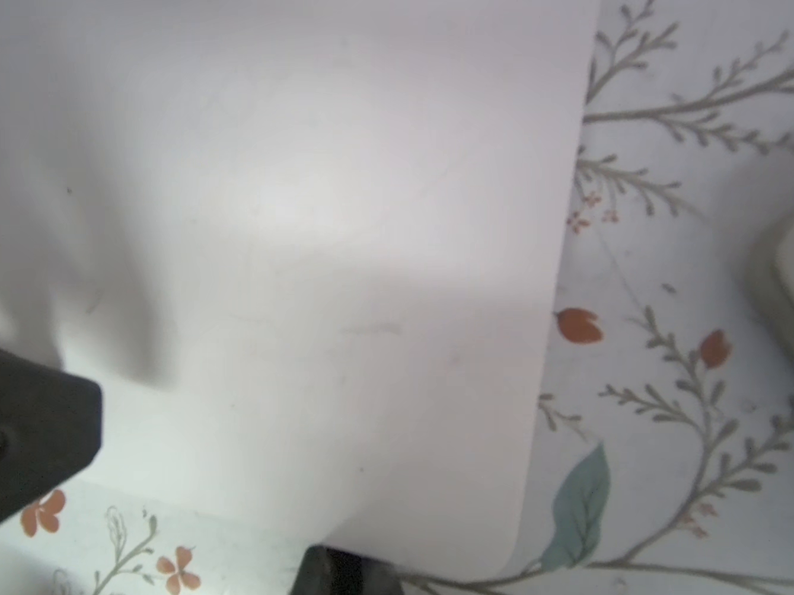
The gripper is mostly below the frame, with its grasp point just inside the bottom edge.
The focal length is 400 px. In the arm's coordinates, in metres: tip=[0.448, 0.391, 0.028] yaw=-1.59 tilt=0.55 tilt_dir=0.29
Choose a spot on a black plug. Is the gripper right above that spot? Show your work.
Black plug: at (345, 584)
Spot straight below the gripper: (350, 567)
Error right in the picture ~ -0.002 m
Error up in the picture ~ -0.004 m
Picture right, in the arm's axes = (cos(yaw), sin(yaw)) = (cos(-1.59), sin(-1.59)) = (-0.019, -1.000)
Picture up, in the arm's axes = (-sin(yaw), cos(yaw)) = (1.000, -0.019)
Move = error right * picture right + error up * picture up = -0.002 * (-0.019, -1.000) + (-0.004) * (1.000, -0.019) = (-0.004, 0.002) m
Target = tip + move = (0.448, 0.391) + (-0.004, 0.002) = (0.444, 0.393) m
Length of the move = sqrt((-0.004)**2 + 0.002**2) = 0.004 m
Lined up (within 0.02 m)? 0.004 < 0.02, so yes
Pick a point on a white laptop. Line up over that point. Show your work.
White laptop: at (274, 214)
Spot straight below the gripper: (350, 567)
Error right in the picture ~ -0.013 m
Error up in the picture ~ 0.076 m
Picture right, in the arm's axes = (cos(yaw), sin(yaw)) = (cos(-1.59), sin(-1.59)) = (-0.019, -1.000)
Picture up, in the arm's axes = (-sin(yaw), cos(yaw)) = (1.000, -0.019)
Move = error right * picture right + error up * picture up = -0.013 * (-0.019, -1.000) + 0.076 * (1.000, -0.019) = (0.076, 0.012) m
Target = tip + move = (0.448, 0.391) + (0.076, 0.012) = (0.524, 0.403) m
Length of the move = sqrt(0.076**2 + 0.012**2) = 0.077 m
Lined up already (within 0.02 m)? 0.077 >= 0.02, so no
